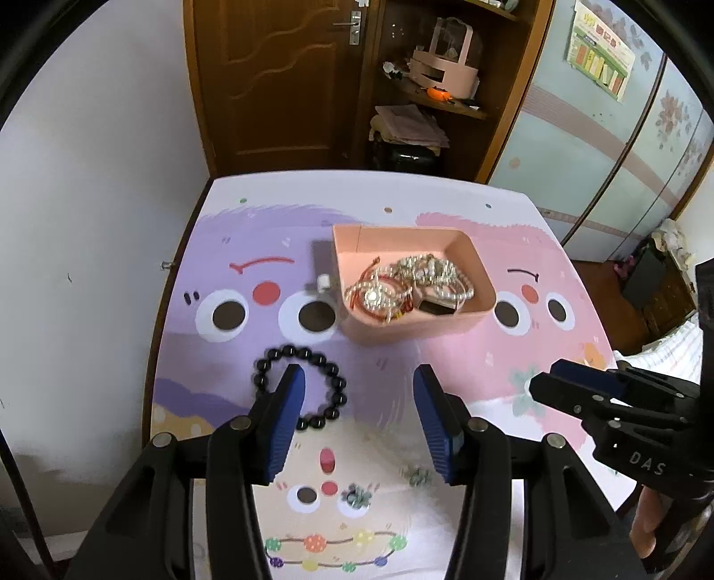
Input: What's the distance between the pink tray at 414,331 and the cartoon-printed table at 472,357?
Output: approximately 0.082 meters
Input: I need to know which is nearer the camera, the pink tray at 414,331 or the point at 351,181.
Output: the pink tray at 414,331
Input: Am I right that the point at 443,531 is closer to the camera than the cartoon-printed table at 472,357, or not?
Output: yes
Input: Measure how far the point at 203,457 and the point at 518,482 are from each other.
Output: approximately 0.309 meters
